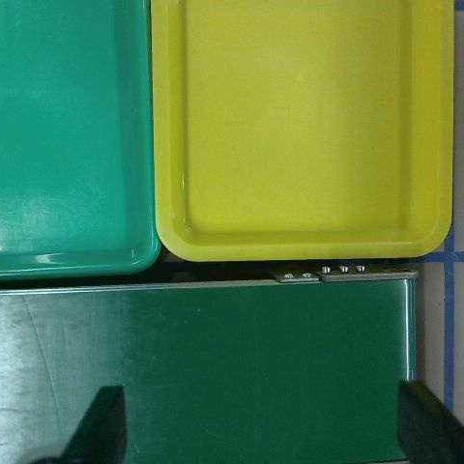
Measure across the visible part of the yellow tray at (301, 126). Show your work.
Actual size ≈ 26.5 cm
Edges: (154, 130), (452, 130)
Size in the image = 452 - 154 = 298 px
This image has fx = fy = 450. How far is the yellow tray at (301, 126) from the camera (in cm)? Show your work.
Depth = focal length · actual size / size in the image = 450 · 26.5 / 298 = 40.0 cm
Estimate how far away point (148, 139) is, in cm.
39.1
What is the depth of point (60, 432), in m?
0.355
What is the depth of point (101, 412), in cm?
12.7
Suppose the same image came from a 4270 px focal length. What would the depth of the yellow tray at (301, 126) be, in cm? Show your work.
Depth = focal length · actual size / size in the image = 4270 · 26.5 / 298 = 379.7 cm
